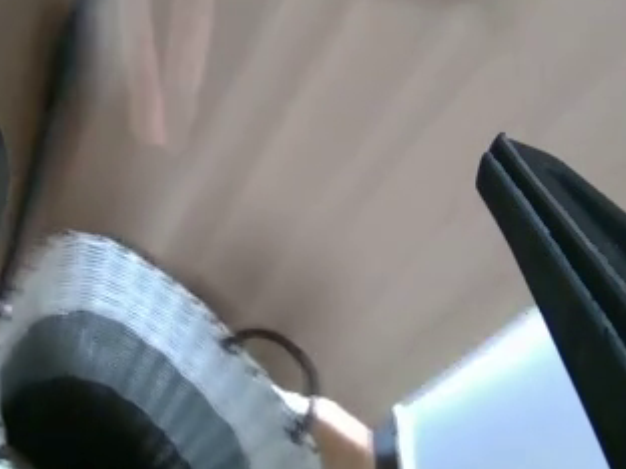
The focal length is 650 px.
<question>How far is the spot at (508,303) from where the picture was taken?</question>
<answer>Somewhere near 1173 millimetres.</answer>
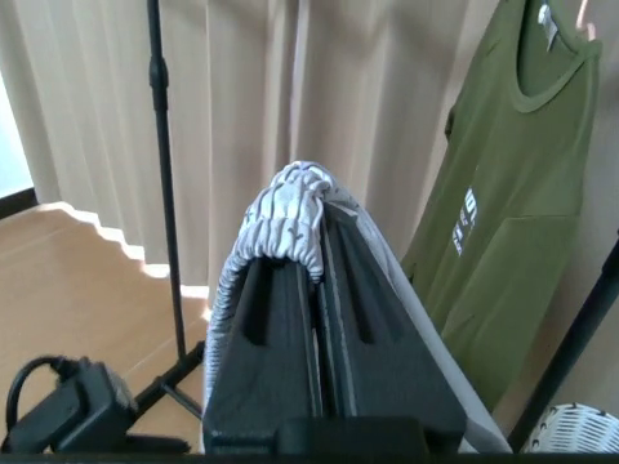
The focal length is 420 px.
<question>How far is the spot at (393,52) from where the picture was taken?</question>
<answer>Somewhere near 692 millimetres.</answer>
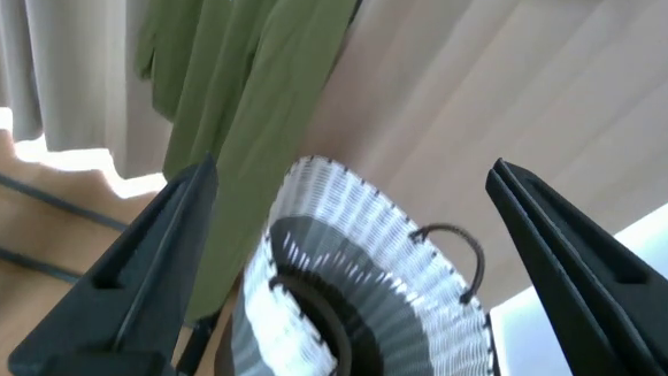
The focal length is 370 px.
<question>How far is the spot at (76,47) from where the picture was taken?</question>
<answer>Somewhere near 744 millimetres.</answer>
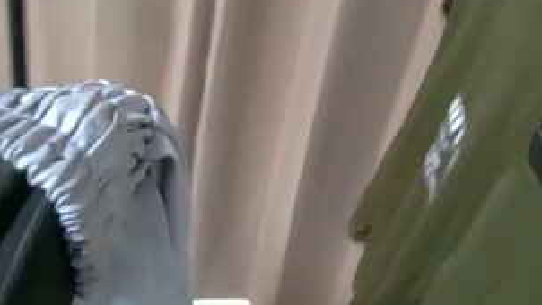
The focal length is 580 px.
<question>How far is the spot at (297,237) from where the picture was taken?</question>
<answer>Somewhere near 960 millimetres.</answer>
